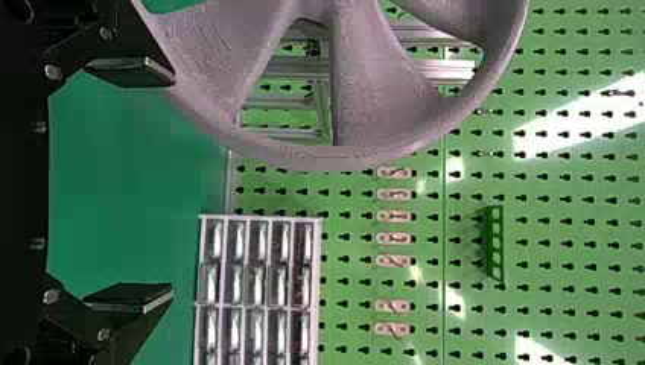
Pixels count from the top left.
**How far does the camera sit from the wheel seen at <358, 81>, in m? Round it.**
0.23

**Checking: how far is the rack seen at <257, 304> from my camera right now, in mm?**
585

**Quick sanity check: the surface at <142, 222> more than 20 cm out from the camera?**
Yes.

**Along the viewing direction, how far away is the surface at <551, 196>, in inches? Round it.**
29

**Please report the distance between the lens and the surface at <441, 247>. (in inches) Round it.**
29

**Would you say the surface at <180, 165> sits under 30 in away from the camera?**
Yes.

